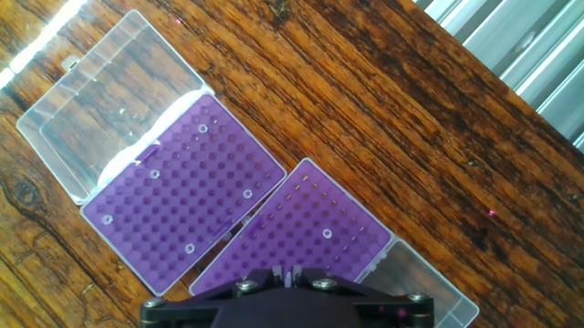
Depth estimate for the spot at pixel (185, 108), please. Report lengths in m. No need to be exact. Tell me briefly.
The depth of the spot at pixel (185, 108) is 0.28 m.
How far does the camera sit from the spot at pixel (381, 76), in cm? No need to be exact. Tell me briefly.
The spot at pixel (381, 76) lies at roughly 33 cm from the camera.
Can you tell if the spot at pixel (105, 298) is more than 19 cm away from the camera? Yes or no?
yes
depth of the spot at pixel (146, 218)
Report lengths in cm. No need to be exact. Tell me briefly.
The spot at pixel (146, 218) is at a depth of 28 cm.
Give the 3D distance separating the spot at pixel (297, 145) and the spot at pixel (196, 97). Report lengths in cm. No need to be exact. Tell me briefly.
The distance from the spot at pixel (297, 145) to the spot at pixel (196, 97) is 9 cm.
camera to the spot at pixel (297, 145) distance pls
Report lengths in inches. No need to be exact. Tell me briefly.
The range from the camera to the spot at pixel (297, 145) is 13 in.
